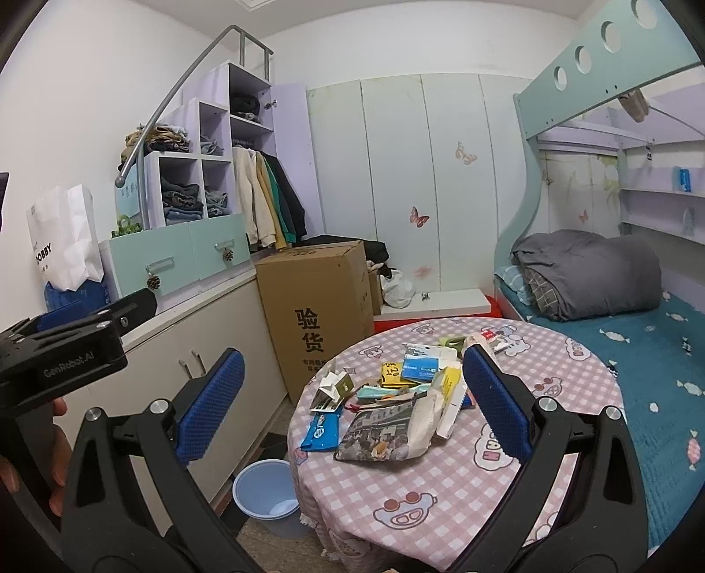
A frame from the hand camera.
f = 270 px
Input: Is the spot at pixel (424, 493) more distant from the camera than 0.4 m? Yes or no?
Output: no
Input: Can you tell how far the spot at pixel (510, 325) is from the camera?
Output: Measured from the camera, the spot at pixel (510, 325) is 0.55 m away.
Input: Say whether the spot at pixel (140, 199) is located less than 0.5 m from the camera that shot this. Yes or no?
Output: no
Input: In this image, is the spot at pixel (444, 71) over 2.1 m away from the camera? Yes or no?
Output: no
